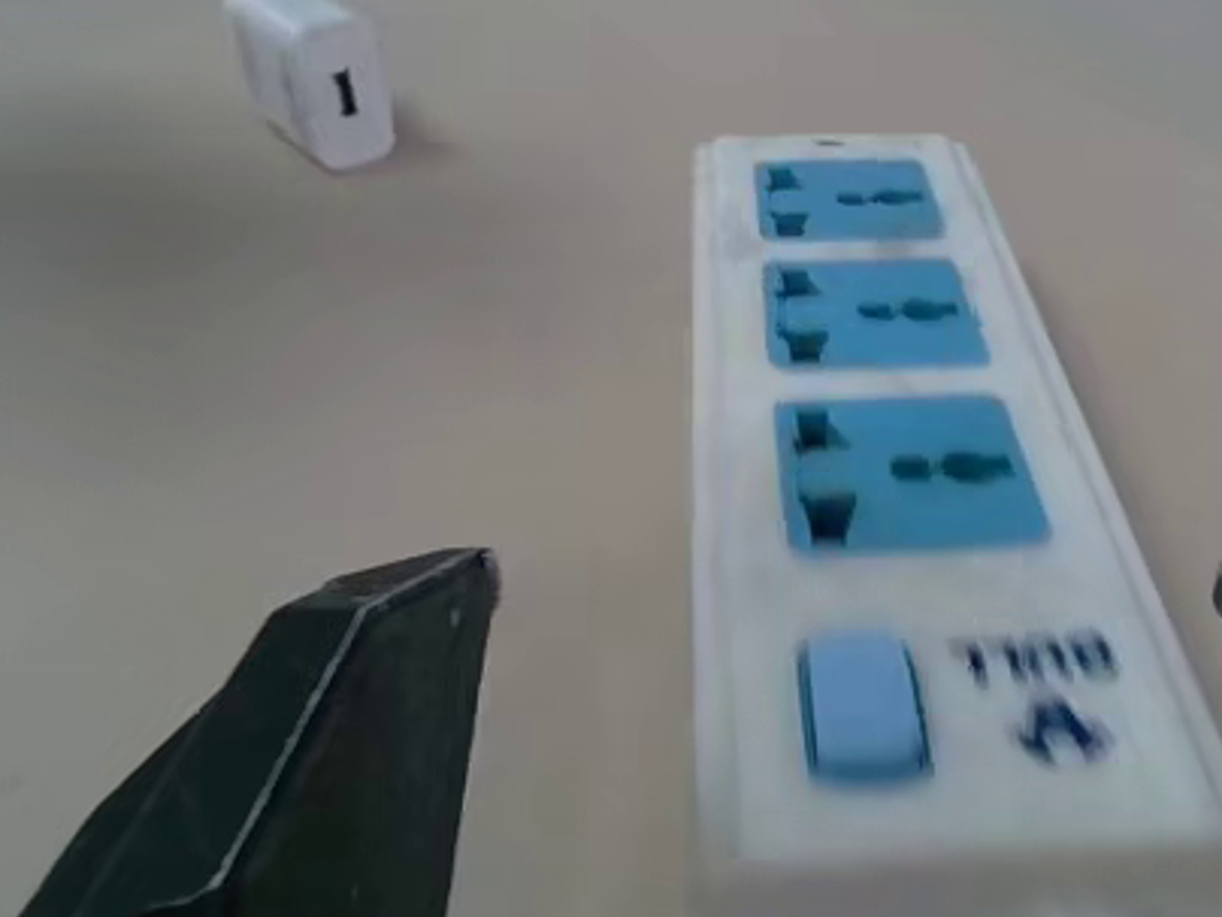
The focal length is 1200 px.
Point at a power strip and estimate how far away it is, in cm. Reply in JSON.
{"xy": [966, 776], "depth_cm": 12.2}
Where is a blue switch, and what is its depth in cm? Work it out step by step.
Pixel: (863, 727)
Edges: (801, 716), (918, 700)
Span in the image = sqrt((918 - 801)^2 + (716 - 700)^2) = 118 px
True span ≈ 1.3 cm
Depth = focal length * true span / span in the image = 1200 * 1.3 / 118 = 13.2 cm
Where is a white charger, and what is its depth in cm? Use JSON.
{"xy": [313, 71], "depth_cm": 29.2}
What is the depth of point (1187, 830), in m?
0.118
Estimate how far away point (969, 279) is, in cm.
20.6
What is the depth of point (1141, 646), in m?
0.136
